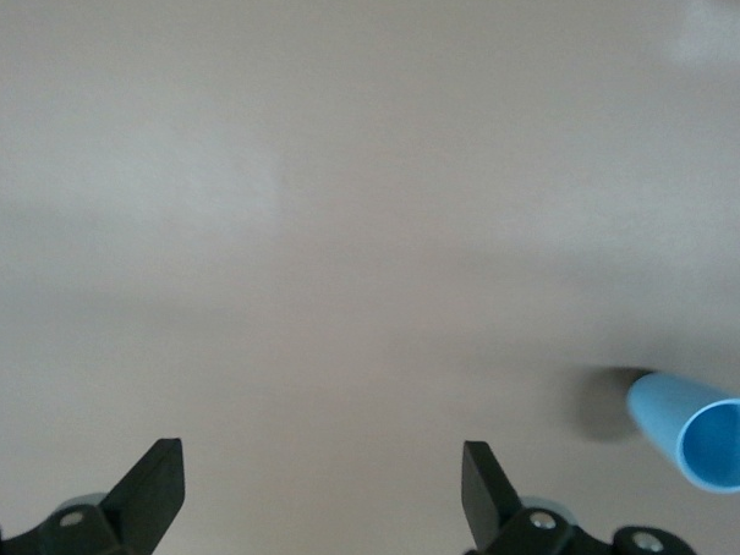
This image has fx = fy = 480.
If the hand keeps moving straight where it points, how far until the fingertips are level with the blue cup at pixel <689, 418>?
20.3 centimetres
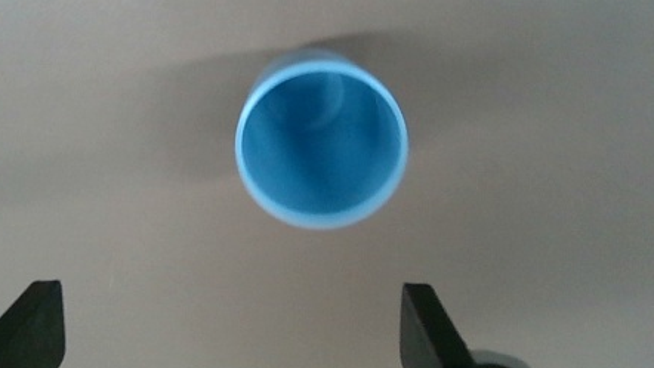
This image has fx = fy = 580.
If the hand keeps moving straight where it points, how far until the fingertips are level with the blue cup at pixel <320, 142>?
18.5 centimetres
